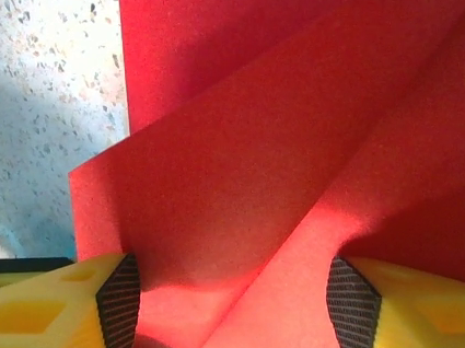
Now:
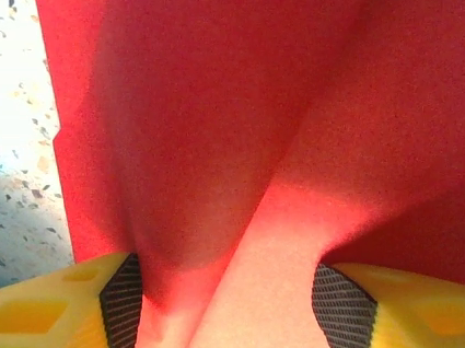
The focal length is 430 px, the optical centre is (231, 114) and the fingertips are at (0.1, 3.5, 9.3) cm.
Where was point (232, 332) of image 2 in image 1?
[254, 318]
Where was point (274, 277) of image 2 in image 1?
[294, 264]
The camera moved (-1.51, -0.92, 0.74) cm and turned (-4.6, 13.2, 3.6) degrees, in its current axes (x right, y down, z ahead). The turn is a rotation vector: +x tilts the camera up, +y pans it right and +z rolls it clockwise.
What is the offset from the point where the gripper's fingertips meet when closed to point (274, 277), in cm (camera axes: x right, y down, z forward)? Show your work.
Same point in image 1: (294, 264)
Lens distortion: small
With the camera's turn undone = (294, 264) rotated by (4.6, -13.2, -3.6) degrees = (202, 224)
Parallax in x = 202 - 274 = -72 px
Pixels from centre = 202 - 231 = -29 px
Depth = (focal length × move right - pixels from centre × move ahead) / parallax = (430 × (-1.51) - (-29) × 0.74) / (-72) = (-649.3 - (-21.46)) / (-72) = -627.84 / (-72) = 8.7 cm
Right of the camera = (x - centre x) × depth / focal length = (274 - 231) × 8.7 / 430 = 0.9 cm
Down from the camera = (y - centre y) × depth / focal length = (277 - 114) × 8.7 / 430 = 3.3 cm
Offset = (right, down, depth) - fingertips = (0.9, 3.3, 8.7) - (0.1, 3.5, 9.3) = (0.8, -0.2, -0.6) cm
Between the fingers? yes
